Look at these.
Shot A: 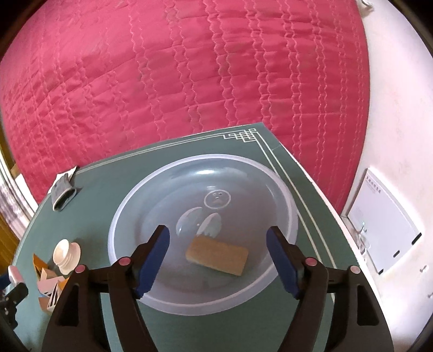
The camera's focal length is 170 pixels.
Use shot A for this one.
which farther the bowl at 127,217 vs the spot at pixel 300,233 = bowl at 127,217
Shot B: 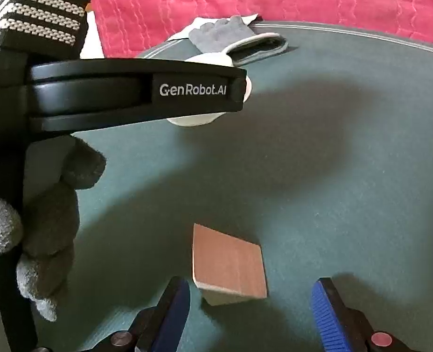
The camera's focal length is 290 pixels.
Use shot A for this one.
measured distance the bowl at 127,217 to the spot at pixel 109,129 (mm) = 348
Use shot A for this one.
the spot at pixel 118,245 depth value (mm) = 159
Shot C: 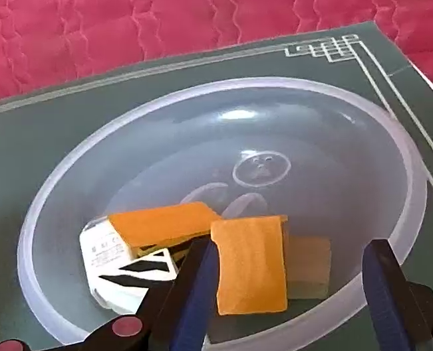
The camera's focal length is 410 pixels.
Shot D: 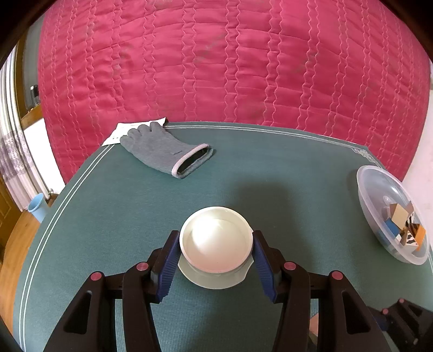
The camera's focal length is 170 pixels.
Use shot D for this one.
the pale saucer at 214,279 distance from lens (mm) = 103
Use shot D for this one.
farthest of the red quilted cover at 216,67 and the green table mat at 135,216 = red quilted cover
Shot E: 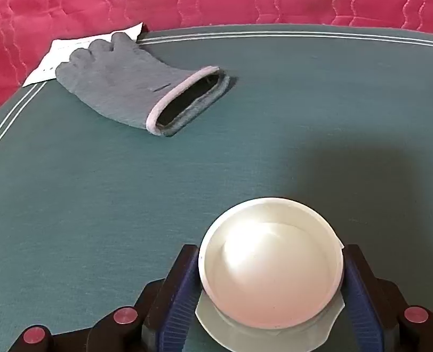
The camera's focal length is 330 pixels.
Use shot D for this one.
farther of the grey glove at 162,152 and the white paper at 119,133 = white paper
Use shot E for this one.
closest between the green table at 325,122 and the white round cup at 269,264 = white round cup
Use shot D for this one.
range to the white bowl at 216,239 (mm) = 108
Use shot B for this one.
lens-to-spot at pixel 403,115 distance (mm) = 195
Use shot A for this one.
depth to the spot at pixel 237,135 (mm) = 383
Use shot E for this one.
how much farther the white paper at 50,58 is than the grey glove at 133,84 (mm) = 110
